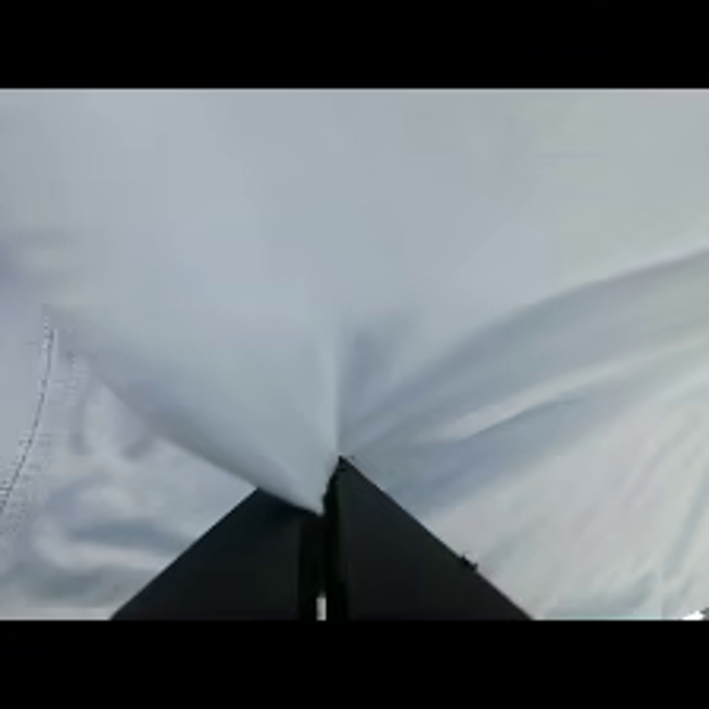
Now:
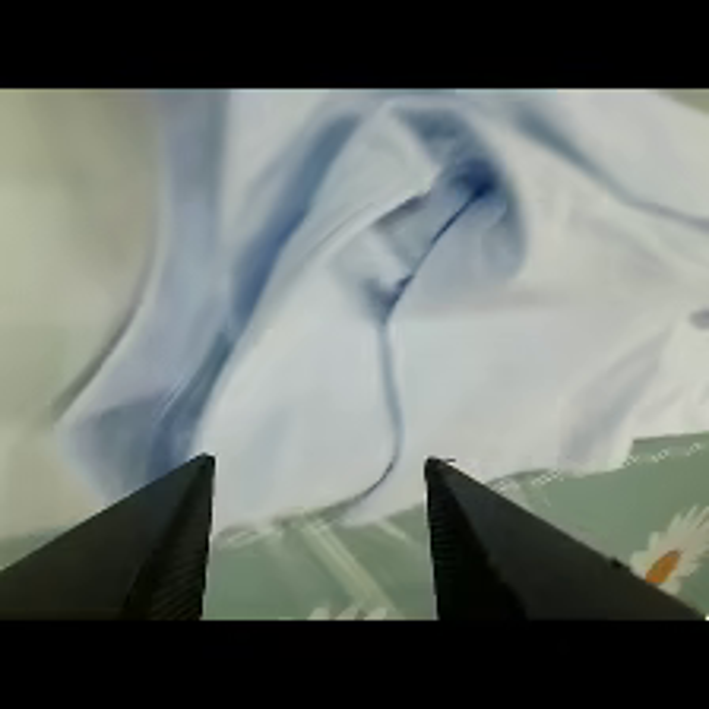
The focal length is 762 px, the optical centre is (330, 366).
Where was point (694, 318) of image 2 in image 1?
out of view
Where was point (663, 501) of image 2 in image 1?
out of view
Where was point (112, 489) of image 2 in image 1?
out of view
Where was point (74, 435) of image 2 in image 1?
out of view
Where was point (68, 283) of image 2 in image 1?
out of view
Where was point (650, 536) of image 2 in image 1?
out of view
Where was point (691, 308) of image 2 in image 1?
out of view
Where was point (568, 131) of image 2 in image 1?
out of view
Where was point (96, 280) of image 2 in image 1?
out of view
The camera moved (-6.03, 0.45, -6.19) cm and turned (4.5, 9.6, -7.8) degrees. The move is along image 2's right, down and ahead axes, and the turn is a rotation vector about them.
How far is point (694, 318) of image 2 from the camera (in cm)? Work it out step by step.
Match in image 1: out of view, so can't triangulate
Estimated depth ≈ 37.7 cm
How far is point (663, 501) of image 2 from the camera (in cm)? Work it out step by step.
Match in image 1: out of view, so can't triangulate
Estimated depth ≈ 47.9 cm
